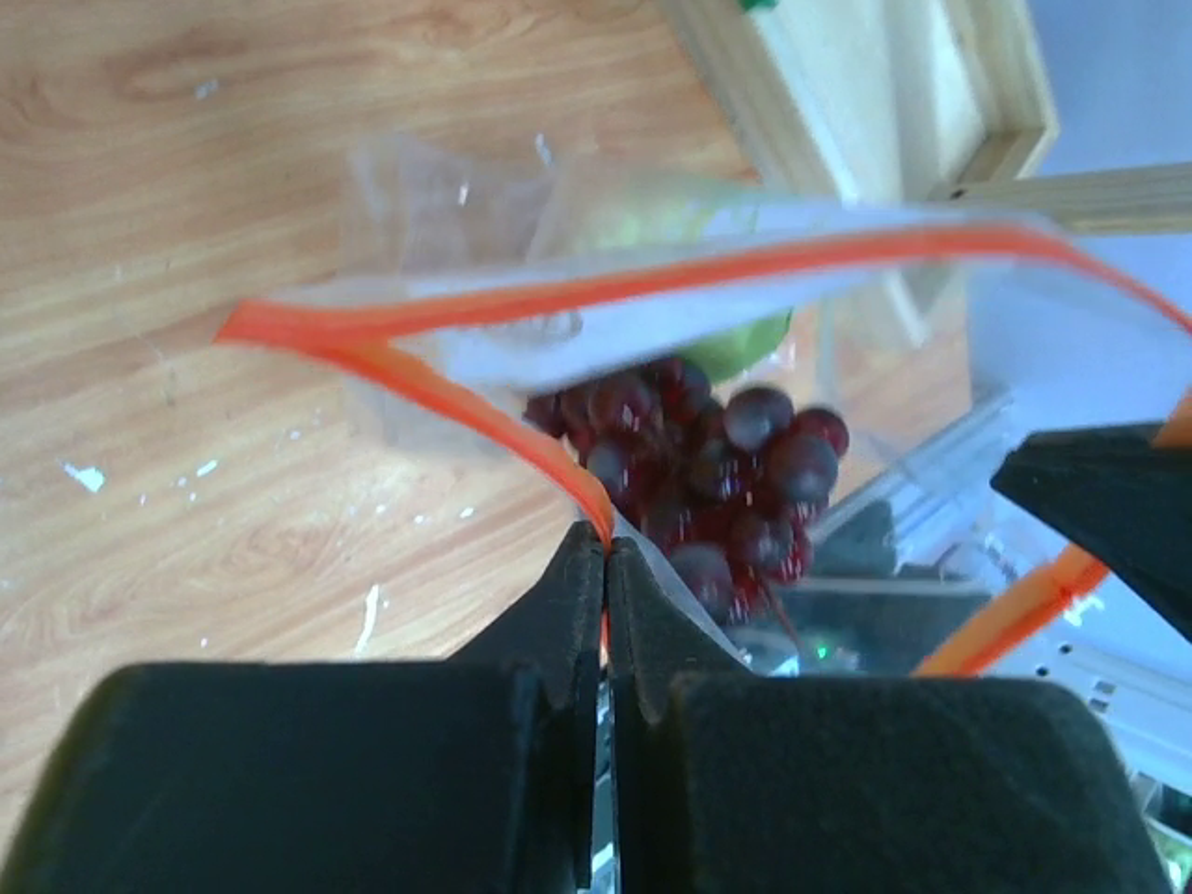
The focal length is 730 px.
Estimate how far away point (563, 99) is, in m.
0.37
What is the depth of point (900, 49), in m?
0.51
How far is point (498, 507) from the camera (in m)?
0.39
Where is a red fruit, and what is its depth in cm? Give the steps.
Pixel: (816, 419)
Edge pixels: (798, 413), (848, 441)
Apparent size = √((848 − 798)² + (441 − 413)²) = 57 px
True size ≈ 1.6 cm
Distance from the camera = focal length × true size ÷ apparent size = 730 × 1.6 ÷ 57 = 20.5 cm
